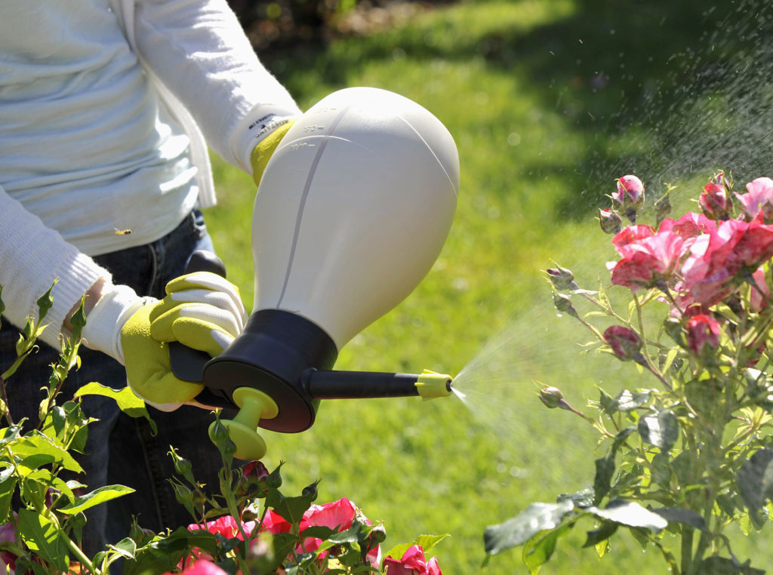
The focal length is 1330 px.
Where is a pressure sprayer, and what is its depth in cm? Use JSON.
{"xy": [331, 260], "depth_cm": 110.3}
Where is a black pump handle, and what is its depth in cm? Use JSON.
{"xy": [177, 350], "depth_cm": 114.4}
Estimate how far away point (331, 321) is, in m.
1.103
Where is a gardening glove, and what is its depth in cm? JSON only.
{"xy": [162, 324], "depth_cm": 115.0}
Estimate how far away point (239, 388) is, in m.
1.075
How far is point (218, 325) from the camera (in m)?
1.139
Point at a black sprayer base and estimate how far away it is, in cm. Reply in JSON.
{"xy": [275, 364], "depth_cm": 105.3}
